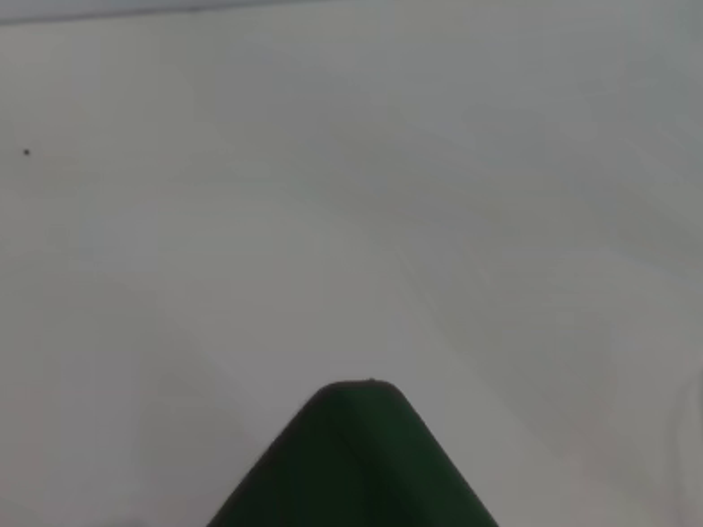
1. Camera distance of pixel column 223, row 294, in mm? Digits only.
344
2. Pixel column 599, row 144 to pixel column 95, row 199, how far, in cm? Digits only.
28.4
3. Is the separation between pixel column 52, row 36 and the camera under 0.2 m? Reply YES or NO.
NO
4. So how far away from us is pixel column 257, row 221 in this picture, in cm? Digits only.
37.9
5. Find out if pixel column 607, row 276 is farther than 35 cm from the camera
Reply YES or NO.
YES
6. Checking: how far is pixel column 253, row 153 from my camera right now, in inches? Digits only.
16.2
